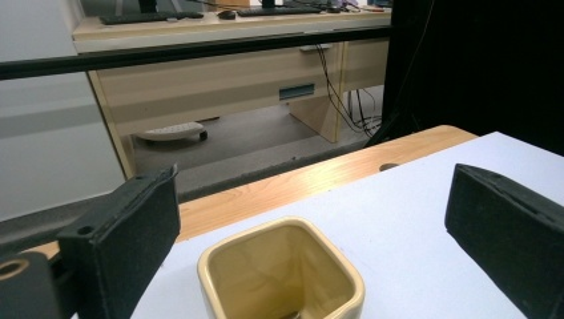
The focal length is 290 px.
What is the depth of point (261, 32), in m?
1.265
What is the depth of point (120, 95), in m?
1.188
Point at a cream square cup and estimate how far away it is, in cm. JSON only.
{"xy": [277, 274], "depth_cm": 22.6}
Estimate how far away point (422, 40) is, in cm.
131.9
